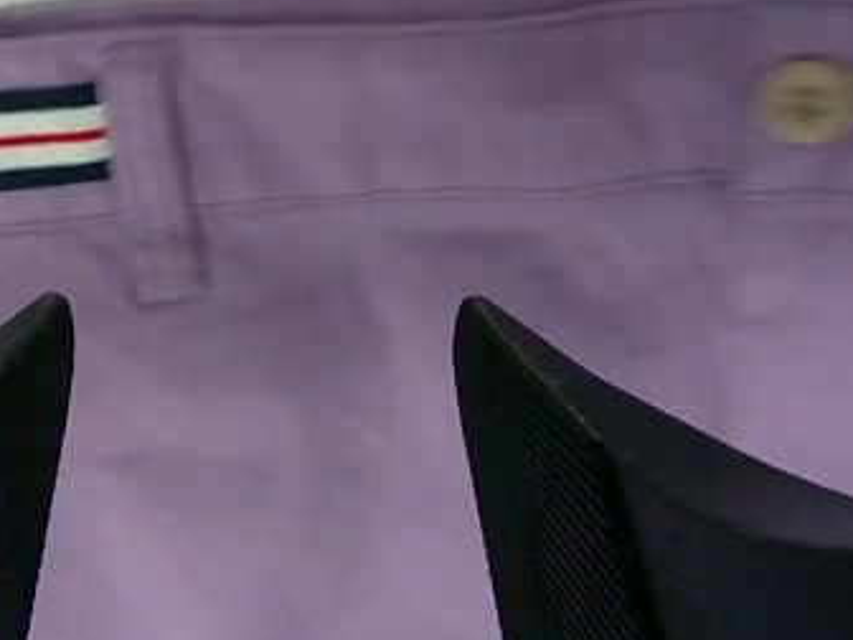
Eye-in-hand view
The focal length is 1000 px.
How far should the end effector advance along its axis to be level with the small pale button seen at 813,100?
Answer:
0.037 meters ahead.
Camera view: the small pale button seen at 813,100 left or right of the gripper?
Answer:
For the small pale button seen at 813,100, it's right.
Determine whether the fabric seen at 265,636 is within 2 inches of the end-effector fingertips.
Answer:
no
